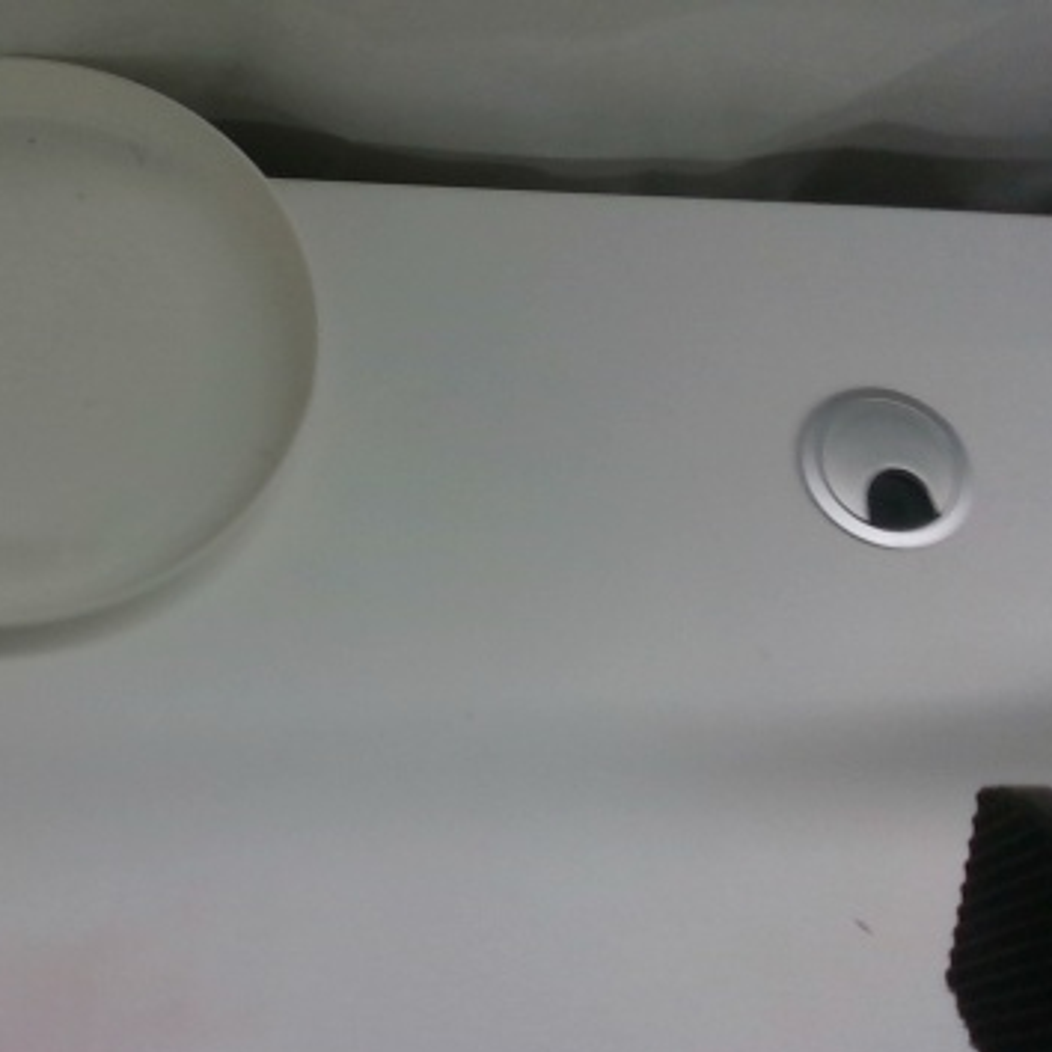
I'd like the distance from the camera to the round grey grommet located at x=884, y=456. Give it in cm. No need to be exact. 43
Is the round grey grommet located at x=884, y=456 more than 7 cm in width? No
